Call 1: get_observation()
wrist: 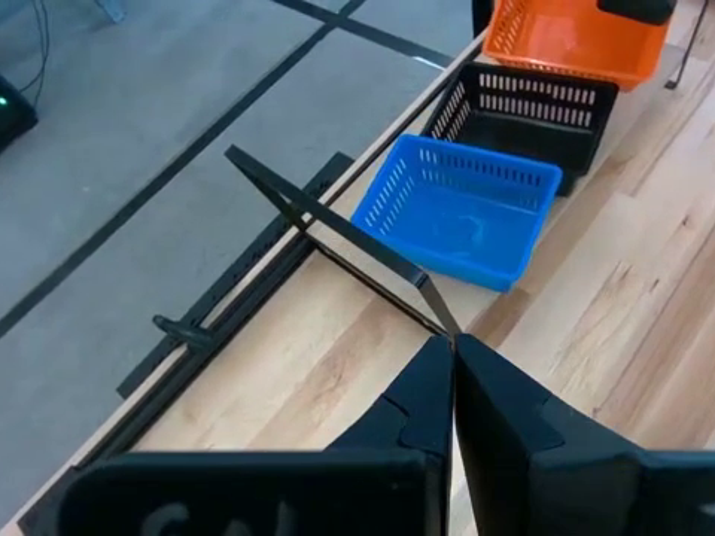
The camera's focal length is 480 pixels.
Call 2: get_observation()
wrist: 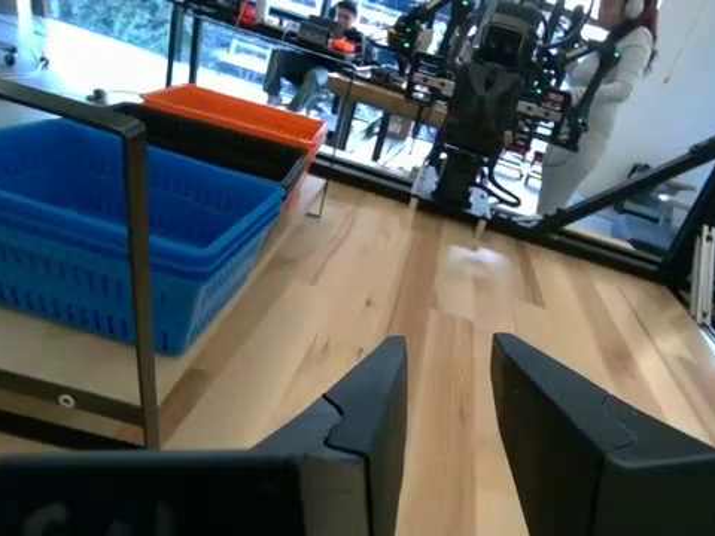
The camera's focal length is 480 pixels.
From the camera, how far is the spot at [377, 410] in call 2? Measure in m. 0.07 meters.
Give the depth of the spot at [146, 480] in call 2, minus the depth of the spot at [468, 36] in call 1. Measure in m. -1.91 meters.
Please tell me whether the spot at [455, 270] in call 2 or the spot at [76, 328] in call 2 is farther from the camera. The spot at [455, 270] in call 2.
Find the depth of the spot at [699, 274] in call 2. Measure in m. 0.65 meters.
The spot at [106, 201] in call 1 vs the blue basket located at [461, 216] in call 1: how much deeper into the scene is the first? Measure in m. 1.60 meters.
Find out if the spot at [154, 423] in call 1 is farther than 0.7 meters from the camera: No.
